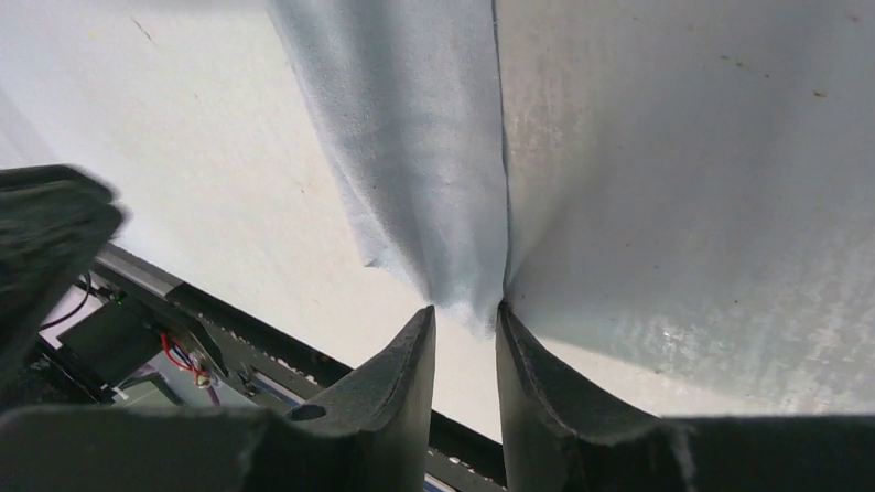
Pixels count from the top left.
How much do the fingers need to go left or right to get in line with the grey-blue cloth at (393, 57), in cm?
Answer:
Maybe 1.6 cm to the left.
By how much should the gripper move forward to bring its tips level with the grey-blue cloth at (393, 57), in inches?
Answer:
Still 0.9 in.
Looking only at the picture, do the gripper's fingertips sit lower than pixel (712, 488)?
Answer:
No.
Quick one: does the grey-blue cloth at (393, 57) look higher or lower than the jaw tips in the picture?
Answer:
The grey-blue cloth at (393, 57) is higher in the picture.
